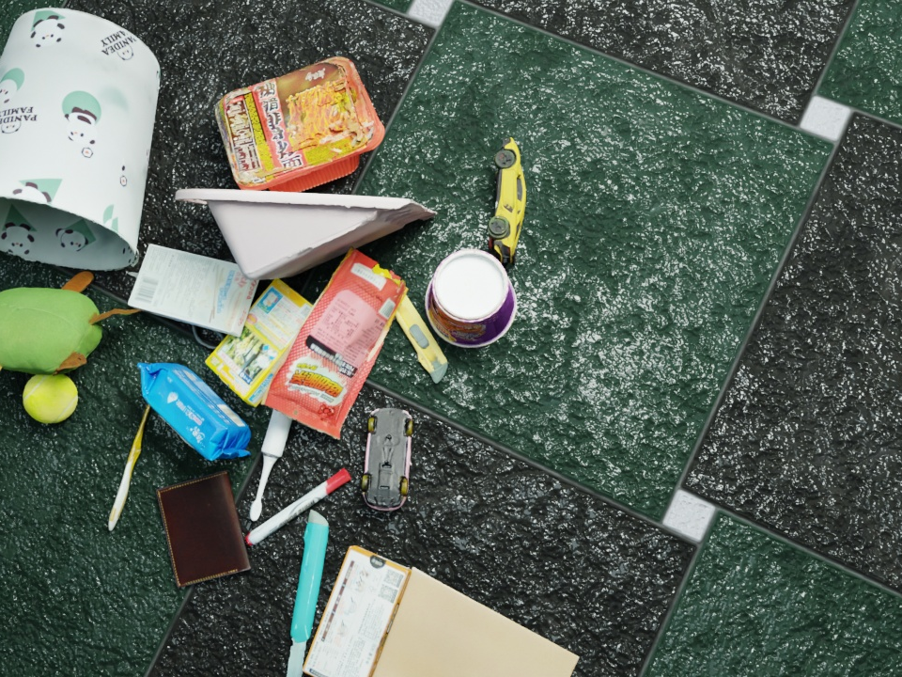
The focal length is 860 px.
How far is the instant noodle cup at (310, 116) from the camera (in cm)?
106.1
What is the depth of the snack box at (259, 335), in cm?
104.6
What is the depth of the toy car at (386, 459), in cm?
101.4
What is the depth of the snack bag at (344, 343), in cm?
100.7
